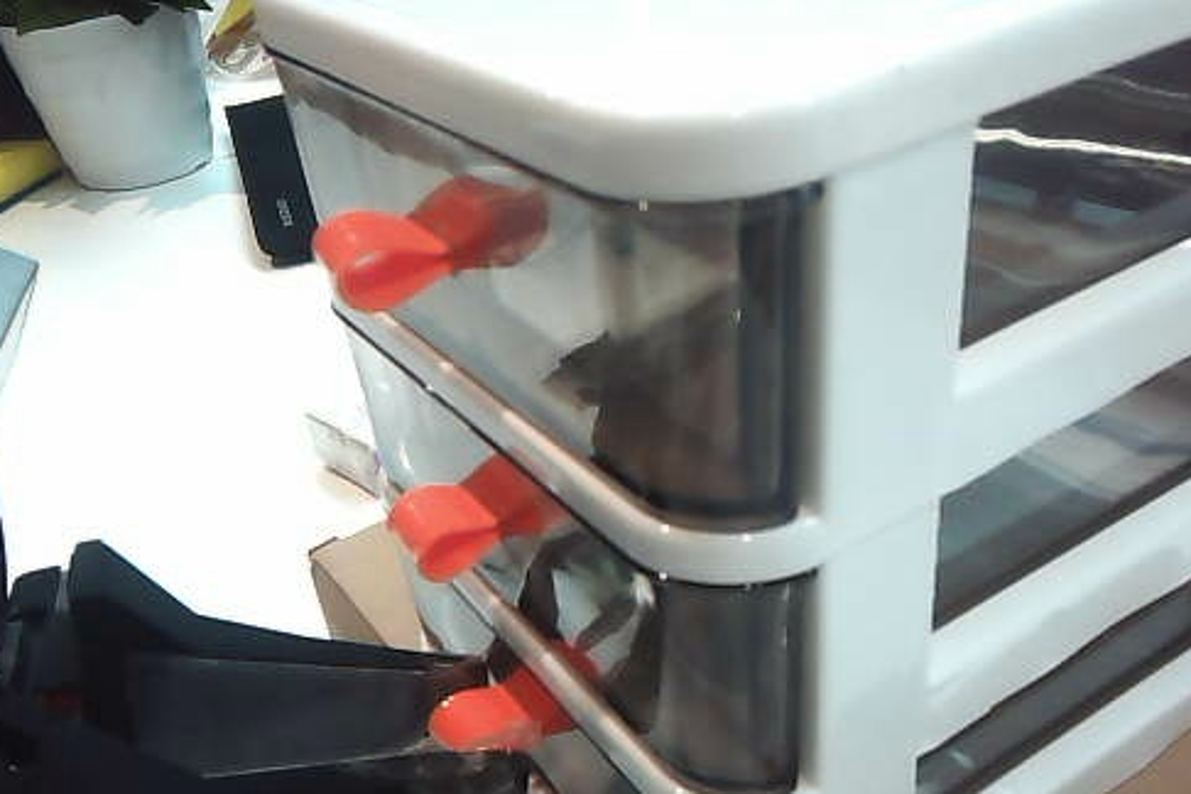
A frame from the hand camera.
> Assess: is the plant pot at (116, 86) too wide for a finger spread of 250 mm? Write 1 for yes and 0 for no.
0
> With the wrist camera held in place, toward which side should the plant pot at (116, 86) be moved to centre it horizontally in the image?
right
